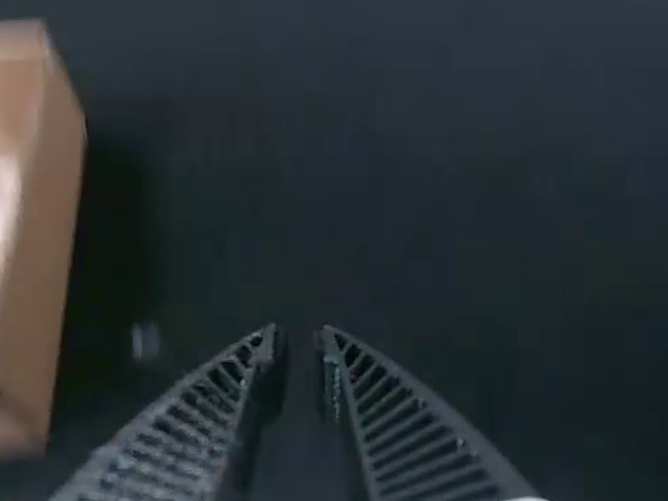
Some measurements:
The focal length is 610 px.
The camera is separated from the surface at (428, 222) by 9.2 inches.
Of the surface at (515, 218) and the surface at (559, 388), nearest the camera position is the surface at (559, 388).
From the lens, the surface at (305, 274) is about 8.9 inches away.
